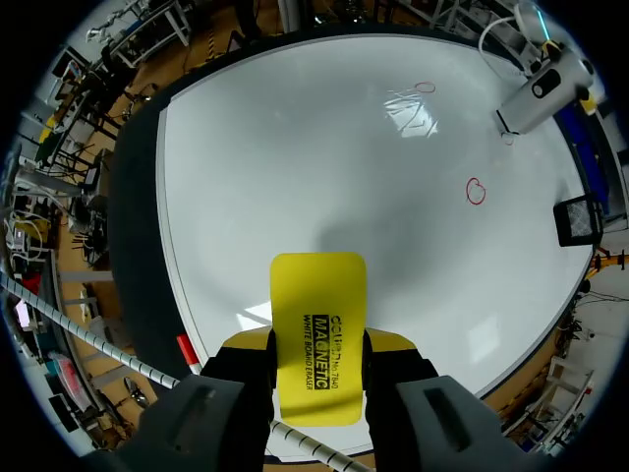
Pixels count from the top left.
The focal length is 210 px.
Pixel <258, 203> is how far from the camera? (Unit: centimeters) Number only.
19.1
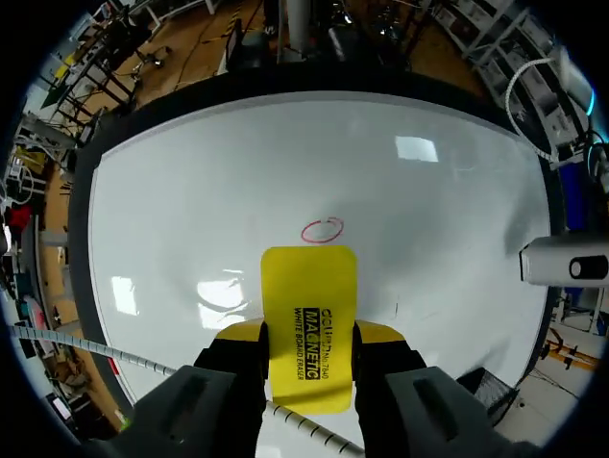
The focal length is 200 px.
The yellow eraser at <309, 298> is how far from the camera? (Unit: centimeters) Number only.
9.3
